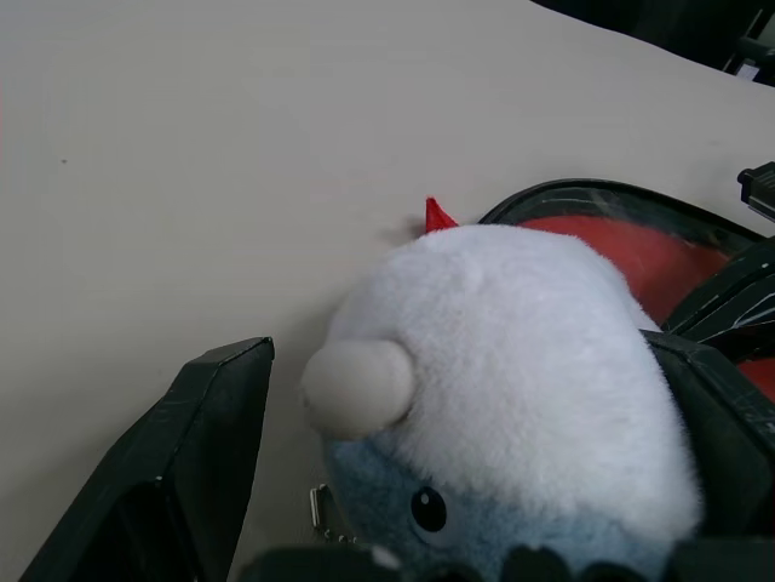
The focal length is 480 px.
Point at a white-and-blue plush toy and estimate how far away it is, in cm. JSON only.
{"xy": [509, 389], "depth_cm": 6.6}
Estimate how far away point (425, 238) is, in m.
0.09
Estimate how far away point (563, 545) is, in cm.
6.1
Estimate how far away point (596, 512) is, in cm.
6.3
